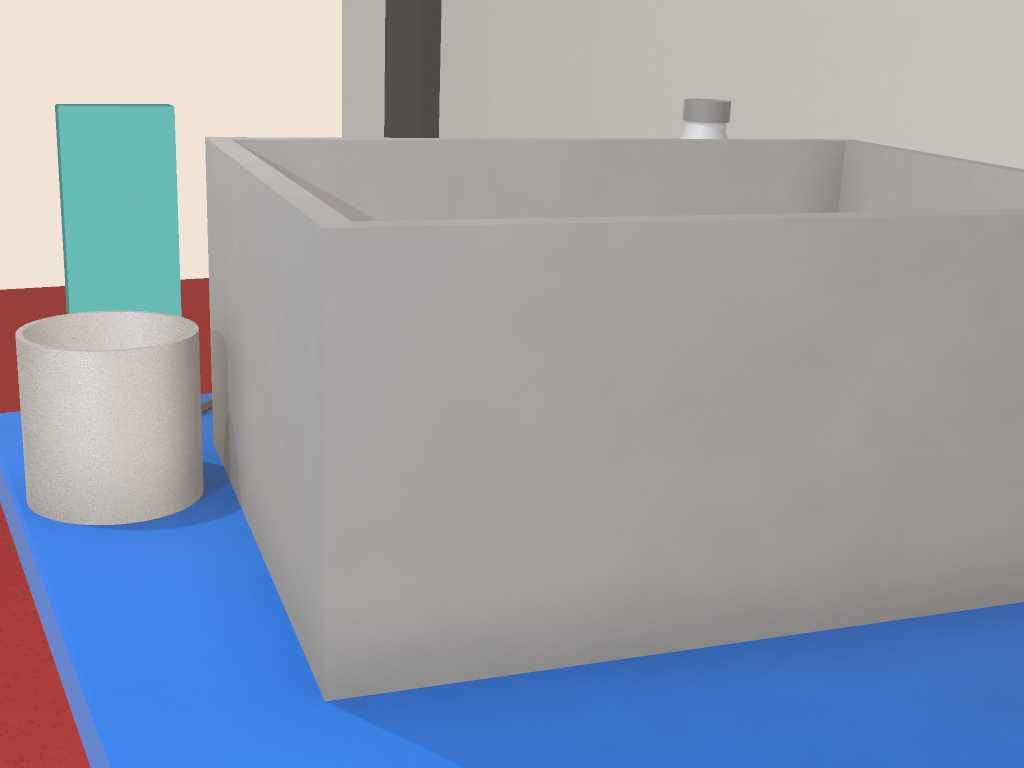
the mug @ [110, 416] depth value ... 604 mm
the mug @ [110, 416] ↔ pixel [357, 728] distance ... 227 mm
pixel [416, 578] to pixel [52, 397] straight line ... 232 mm
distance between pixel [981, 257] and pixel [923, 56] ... 3735 mm
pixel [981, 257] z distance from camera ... 514 mm
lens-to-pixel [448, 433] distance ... 456 mm
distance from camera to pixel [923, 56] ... 3968 mm
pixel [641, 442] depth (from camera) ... 484 mm
